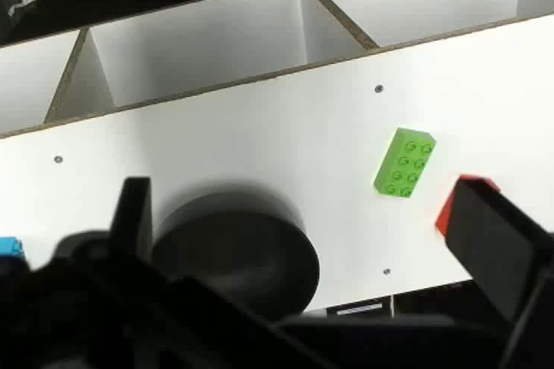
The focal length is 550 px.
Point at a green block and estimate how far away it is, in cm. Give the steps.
Location: (410, 146)
Endpoints: (390, 194), (418, 131)
Span in the image = √((418 - 390)² + (194 - 131)²) = 69 px
Actual span ≈ 6.8 cm
Depth = focal length × actual span / span in the image = 550 × 6.8 / 69 = 54.2 cm
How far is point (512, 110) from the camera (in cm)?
51.4
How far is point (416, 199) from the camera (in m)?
0.560
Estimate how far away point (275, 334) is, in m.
0.083
